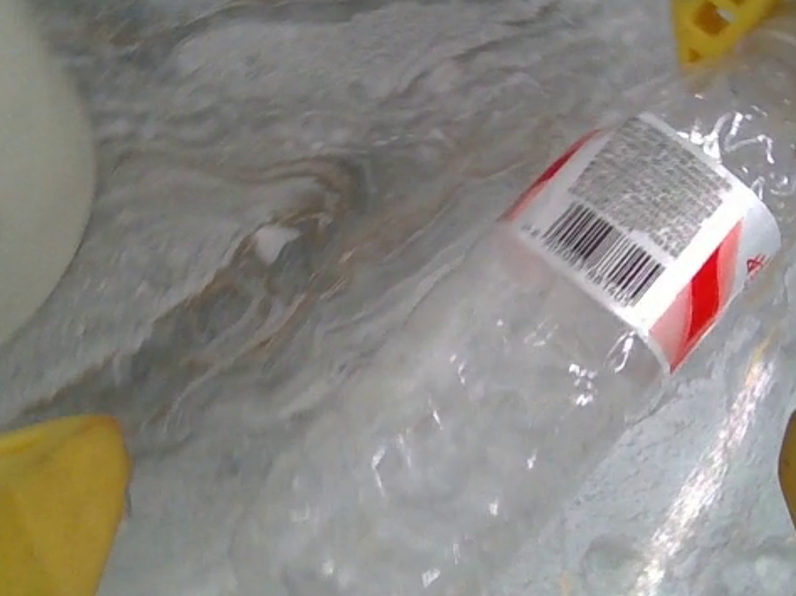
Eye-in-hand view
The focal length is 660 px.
For alignment with the red-and-white label, is a left correction of the hand required? Reply YES or NO.

NO.

By how much should the gripper move forward to bring its tips level with the red-and-white label?

That'd be 3.0 in.

